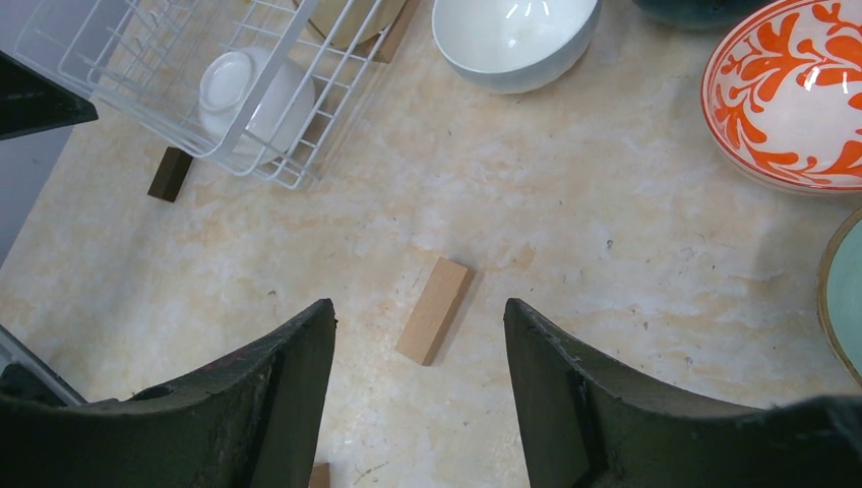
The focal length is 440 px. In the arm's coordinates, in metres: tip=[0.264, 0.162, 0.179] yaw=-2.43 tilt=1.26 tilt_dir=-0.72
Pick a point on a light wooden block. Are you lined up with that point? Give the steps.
Light wooden block: at (434, 309)
Going straight down, the gripper lands at: (521, 359)
Error right in the image ≈ -0.056 m
Error up in the image ≈ 0.035 m
Image right, in the arm's axes = (cos(yaw), sin(yaw)) = (cos(-2.43), sin(-2.43)) = (-0.757, -0.653)
Image up, in the arm's axes = (-sin(yaw), cos(yaw)) = (0.653, -0.757)
Move = error right × image right + error up × image up = -0.056 × (-0.757, -0.653) + 0.035 × (0.653, -0.757) = (0.065, 0.010) m
Target = tip + move = (0.264, 0.162) + (0.065, 0.010) = (0.329, 0.172) m
Length of the move = √(0.065² + 0.010²) = 0.066 m
Lined up (within 0.02 m)? 0.066 ≥ 0.02, so no
